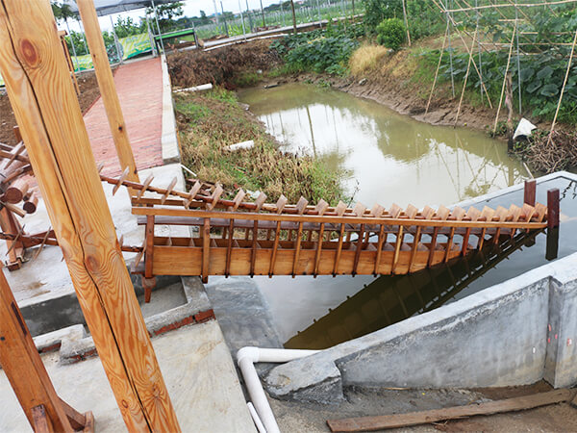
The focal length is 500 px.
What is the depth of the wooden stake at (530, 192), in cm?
623.4
